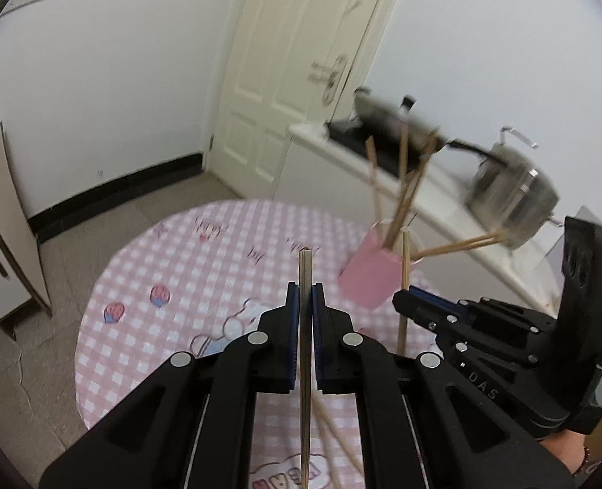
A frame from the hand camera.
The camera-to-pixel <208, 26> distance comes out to nine hundred sixty-two millimetres.
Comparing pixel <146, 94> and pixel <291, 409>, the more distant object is pixel <146, 94>.
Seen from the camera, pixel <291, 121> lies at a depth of one thousand one hundred forty-six millimetres.
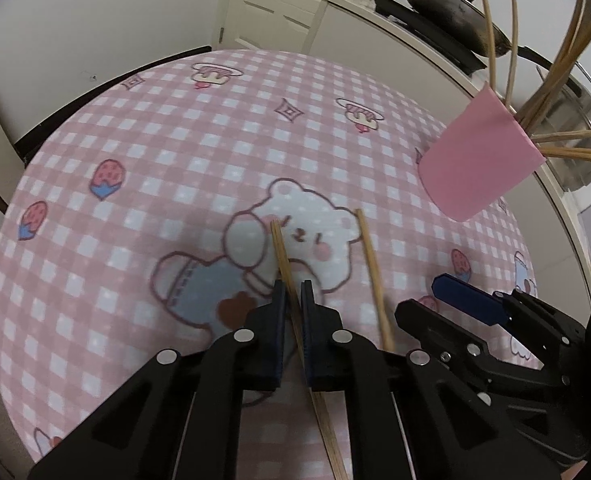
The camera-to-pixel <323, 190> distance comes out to one hundred sixty-five millimetres.
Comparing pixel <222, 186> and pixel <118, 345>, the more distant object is pixel <222, 186>.
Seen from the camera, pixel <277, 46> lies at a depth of nine hundred sixty-nine millimetres.
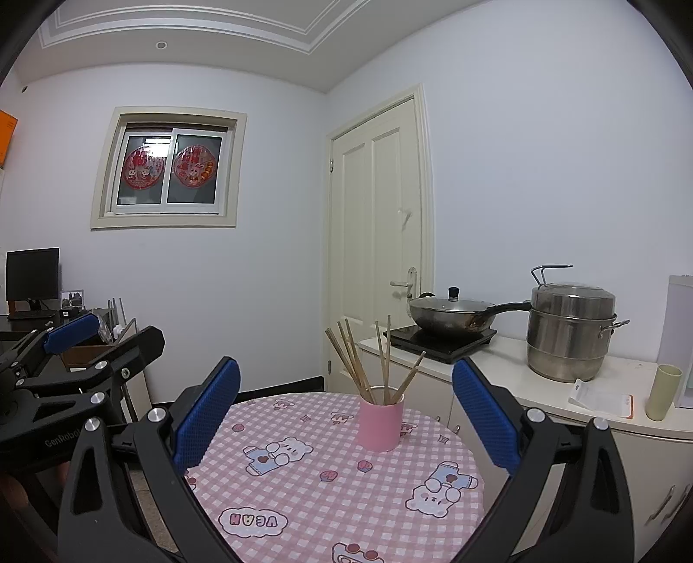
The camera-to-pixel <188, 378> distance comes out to one thousand four hundred seventy-six millimetres.
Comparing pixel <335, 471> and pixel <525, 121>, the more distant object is pixel <525, 121>.
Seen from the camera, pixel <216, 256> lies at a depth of one thousand five hundred seventy-four millimetres.
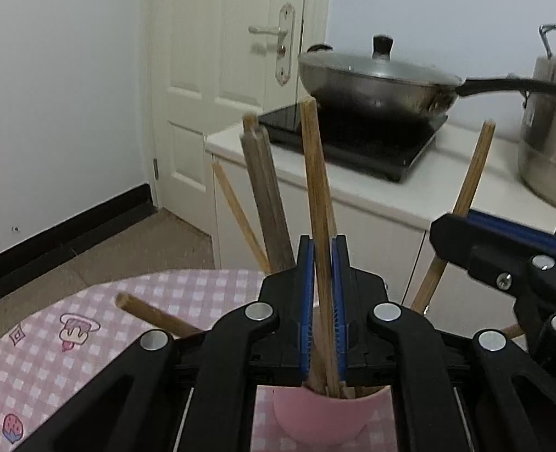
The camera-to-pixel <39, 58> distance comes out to nine hundred ninety-eight millimetres.
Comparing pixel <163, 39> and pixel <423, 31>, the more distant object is pixel <163, 39>.
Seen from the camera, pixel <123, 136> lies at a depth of one thousand five hundred two millimetres.
